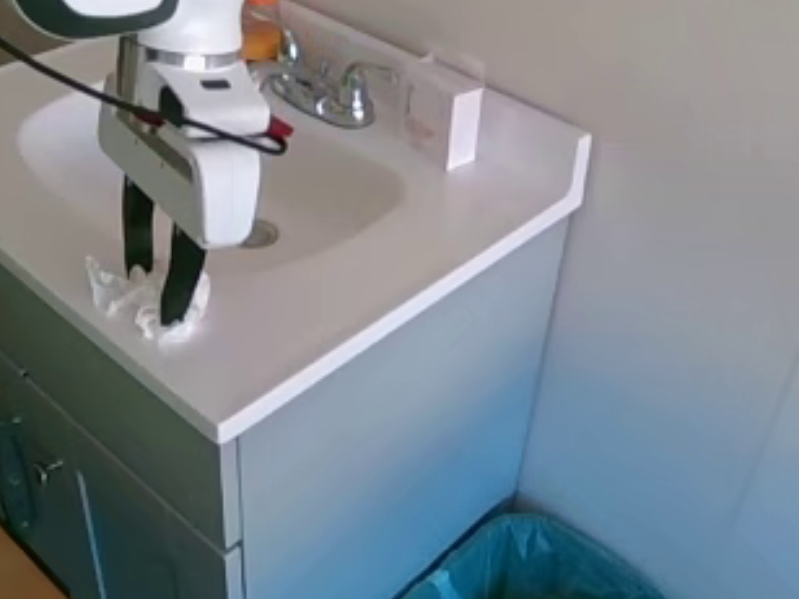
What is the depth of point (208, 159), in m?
0.687
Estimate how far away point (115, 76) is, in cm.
80.1
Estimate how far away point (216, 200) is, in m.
0.696
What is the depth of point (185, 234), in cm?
74.8
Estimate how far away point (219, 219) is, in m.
0.703
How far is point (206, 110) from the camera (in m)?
0.681
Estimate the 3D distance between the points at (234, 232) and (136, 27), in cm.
15.4
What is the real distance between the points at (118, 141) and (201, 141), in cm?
14.7
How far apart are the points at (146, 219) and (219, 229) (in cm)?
14.3
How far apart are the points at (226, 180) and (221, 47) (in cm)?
9.5
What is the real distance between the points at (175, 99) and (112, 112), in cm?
14.3
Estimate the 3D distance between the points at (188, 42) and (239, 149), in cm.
8.1
